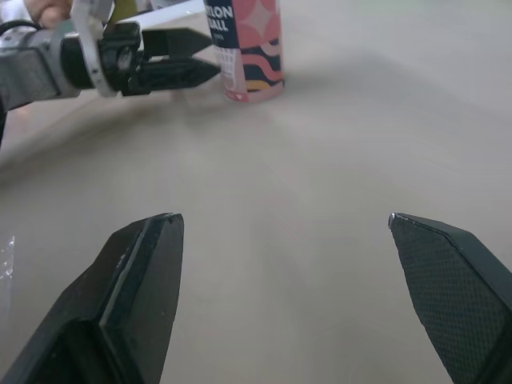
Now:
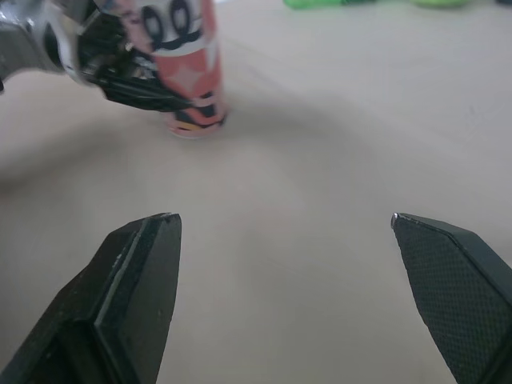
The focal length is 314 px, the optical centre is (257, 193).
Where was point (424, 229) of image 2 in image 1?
on the gripper
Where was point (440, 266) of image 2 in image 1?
on the gripper
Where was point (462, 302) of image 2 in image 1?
on the gripper
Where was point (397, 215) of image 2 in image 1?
on the gripper
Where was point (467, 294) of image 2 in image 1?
on the gripper
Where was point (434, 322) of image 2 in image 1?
on the gripper
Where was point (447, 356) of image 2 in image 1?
on the gripper
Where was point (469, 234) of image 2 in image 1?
on the gripper
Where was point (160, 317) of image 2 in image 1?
on the gripper
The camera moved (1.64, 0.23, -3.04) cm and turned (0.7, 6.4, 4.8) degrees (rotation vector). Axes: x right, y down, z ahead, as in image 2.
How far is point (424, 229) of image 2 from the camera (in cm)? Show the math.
Match in image 1: it moves with the camera, so can't triangulate
Depth ≈ 8.3 cm
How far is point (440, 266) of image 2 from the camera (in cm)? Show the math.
Match in image 1: it moves with the camera, so can't triangulate
Depth ≈ 7.7 cm
